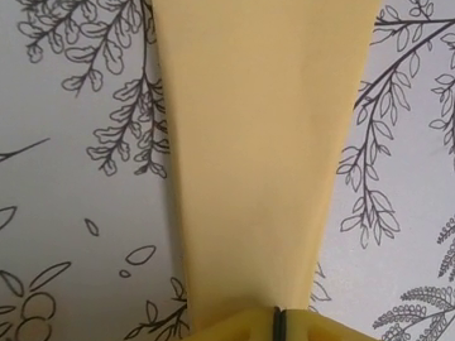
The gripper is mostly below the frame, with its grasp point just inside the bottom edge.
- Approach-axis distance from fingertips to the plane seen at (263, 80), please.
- 2 cm
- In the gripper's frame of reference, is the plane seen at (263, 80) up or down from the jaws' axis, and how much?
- up by 4 cm
